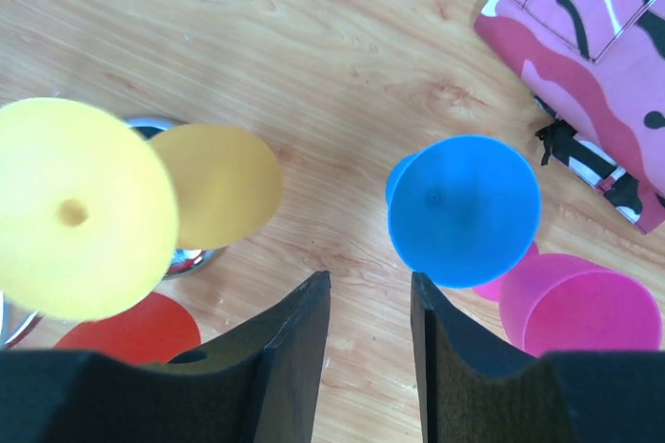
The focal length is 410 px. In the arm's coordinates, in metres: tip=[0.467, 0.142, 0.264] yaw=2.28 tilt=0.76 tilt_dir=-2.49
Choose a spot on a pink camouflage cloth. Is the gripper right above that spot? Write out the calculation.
Pink camouflage cloth: at (660, 75)
Going straight down, the gripper lands at: (364, 218)
Gap right in the picture: about 0.221 m
Gap up in the picture: about 0.116 m
Picture right, in the arm's axes = (cos(yaw), sin(yaw)) = (cos(2.28), sin(2.28)) = (-0.651, 0.759)
Picture up, in the arm's axes = (-sin(yaw), cos(yaw)) = (-0.759, -0.651)
Move = gap right * picture right + gap up * picture up = 0.221 * (-0.651, 0.759) + 0.116 * (-0.759, -0.651) = (-0.232, 0.092) m
Target = tip + move = (0.467, 0.142) + (-0.232, 0.092) = (0.235, 0.234) m
Length of the move = sqrt((-0.232)^2 + 0.092^2) = 0.250 m
Lined up (within 0.02 m)? 0.250 >= 0.02, so no
